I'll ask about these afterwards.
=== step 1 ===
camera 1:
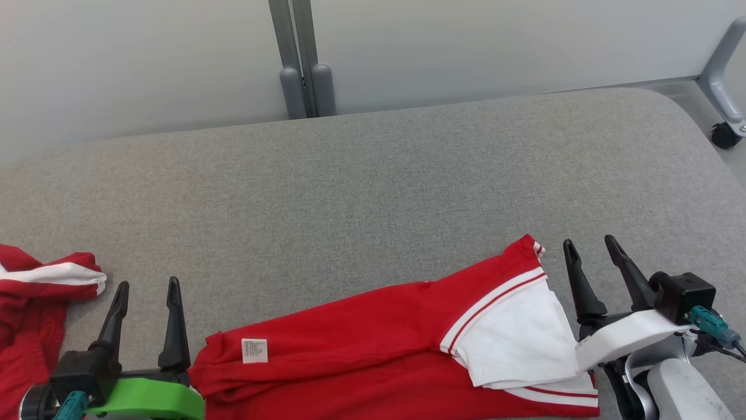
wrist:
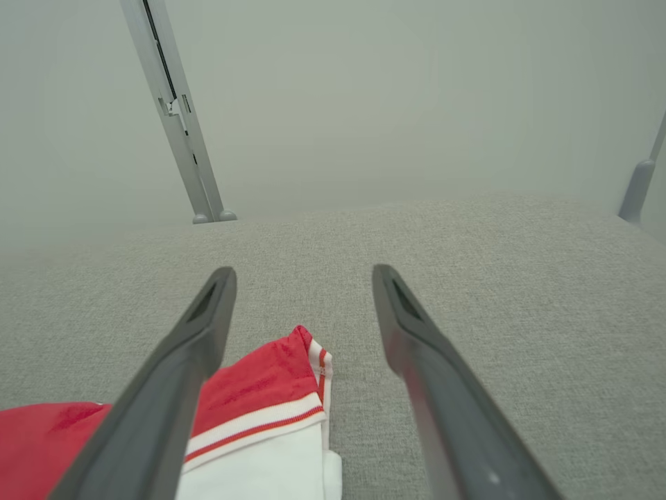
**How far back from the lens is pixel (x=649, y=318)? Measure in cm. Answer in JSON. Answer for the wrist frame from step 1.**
{"result_cm": 26}

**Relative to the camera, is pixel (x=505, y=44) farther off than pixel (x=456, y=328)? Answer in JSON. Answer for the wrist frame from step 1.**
{"result": true}

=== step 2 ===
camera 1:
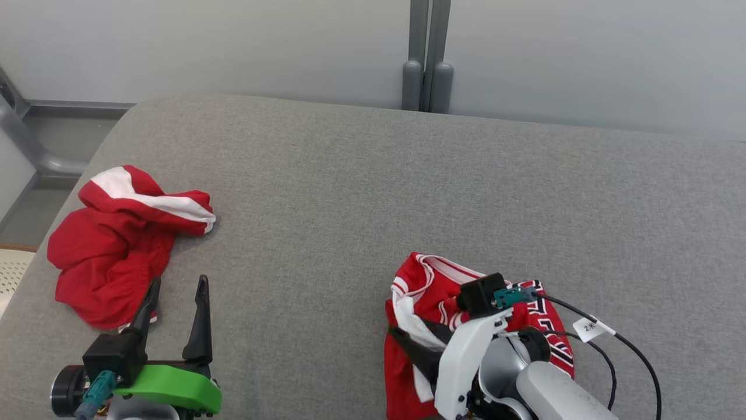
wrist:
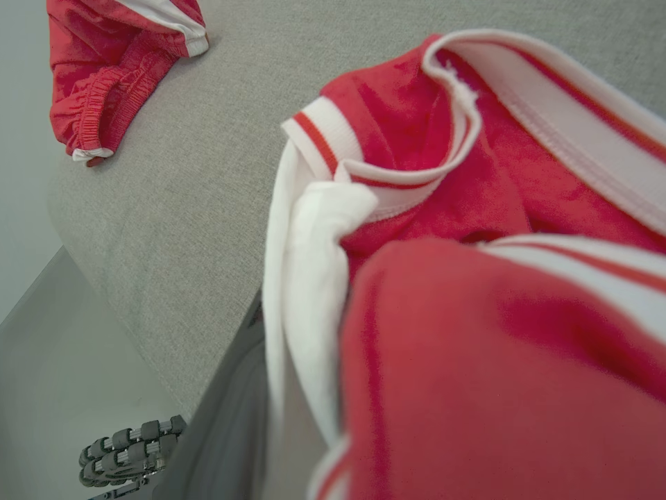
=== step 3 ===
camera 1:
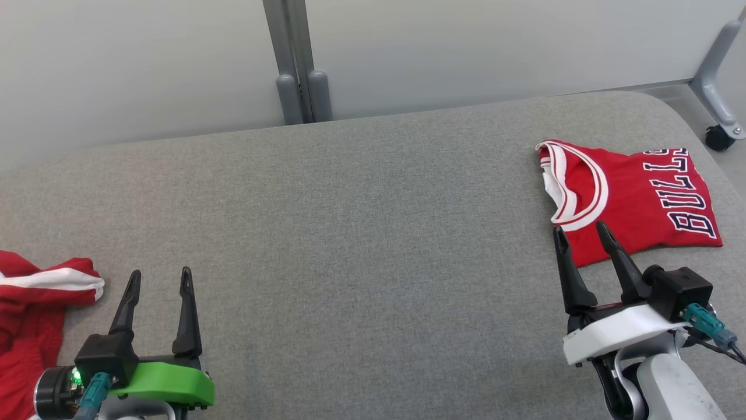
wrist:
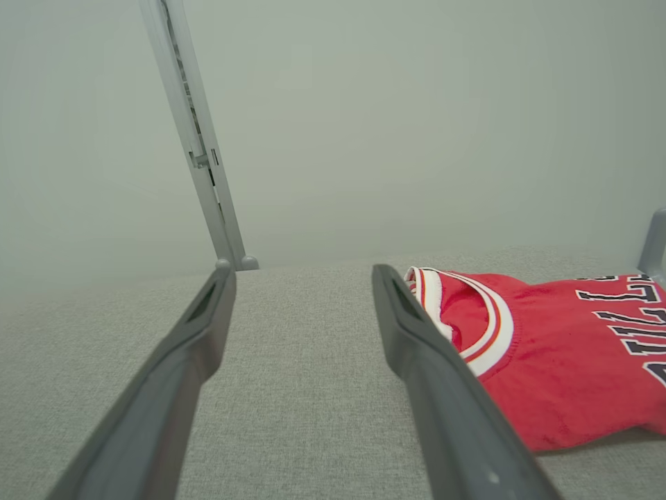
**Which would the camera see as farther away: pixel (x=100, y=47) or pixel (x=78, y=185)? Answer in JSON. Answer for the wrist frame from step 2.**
{"result": "pixel (x=78, y=185)"}

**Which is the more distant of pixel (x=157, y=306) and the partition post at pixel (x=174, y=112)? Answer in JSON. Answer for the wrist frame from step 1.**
{"result": "partition post at pixel (x=174, y=112)"}

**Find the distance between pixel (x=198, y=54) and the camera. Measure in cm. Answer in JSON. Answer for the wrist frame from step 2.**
{"result_cm": 33}

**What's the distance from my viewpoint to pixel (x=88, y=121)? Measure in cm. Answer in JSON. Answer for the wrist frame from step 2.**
{"result_cm": 29}

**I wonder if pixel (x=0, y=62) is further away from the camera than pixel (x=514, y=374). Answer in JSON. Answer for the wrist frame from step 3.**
{"result": true}

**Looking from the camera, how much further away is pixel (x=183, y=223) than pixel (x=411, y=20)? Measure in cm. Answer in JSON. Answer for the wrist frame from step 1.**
{"result_cm": 18}

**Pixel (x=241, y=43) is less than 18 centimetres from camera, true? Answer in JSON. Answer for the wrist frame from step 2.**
{"result": false}

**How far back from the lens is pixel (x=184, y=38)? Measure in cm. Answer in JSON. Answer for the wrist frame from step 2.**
{"result_cm": 29}

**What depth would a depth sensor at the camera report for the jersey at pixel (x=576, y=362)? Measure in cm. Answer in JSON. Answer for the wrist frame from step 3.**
{"result_cm": 25}

